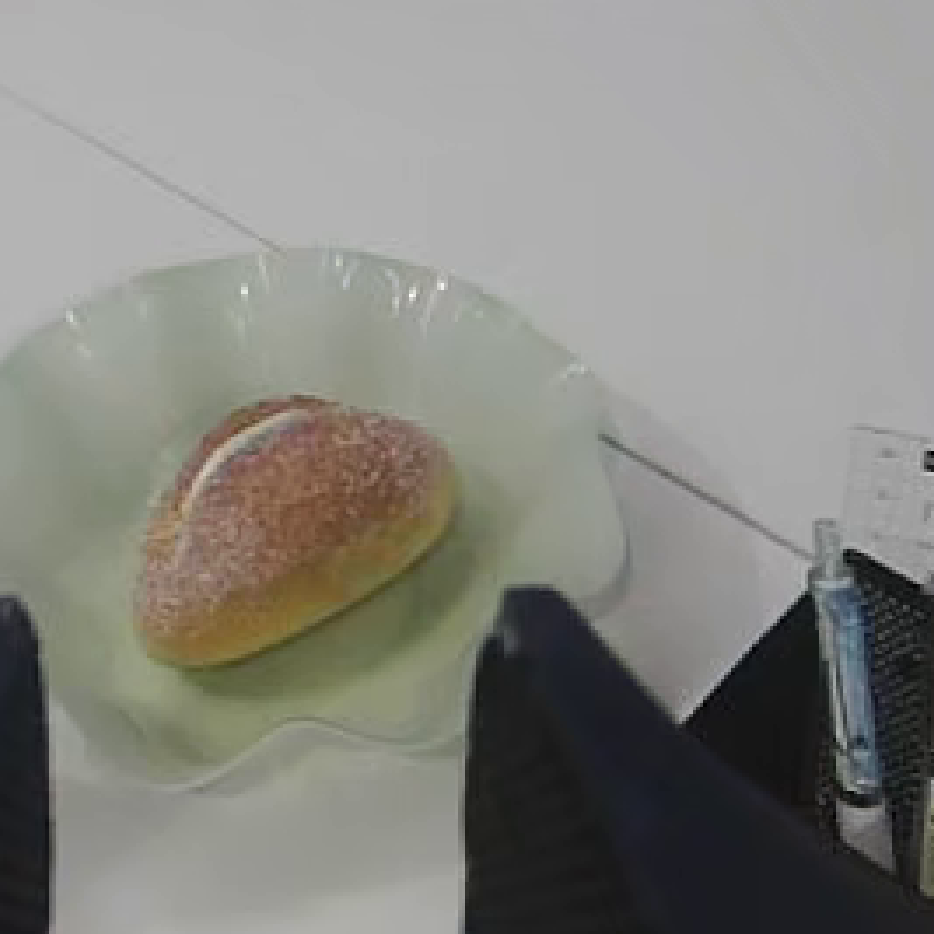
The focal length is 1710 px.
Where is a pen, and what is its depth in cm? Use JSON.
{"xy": [862, 802], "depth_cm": 39.5}
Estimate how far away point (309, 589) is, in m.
0.51
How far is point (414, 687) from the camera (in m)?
0.53
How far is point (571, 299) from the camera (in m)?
0.66
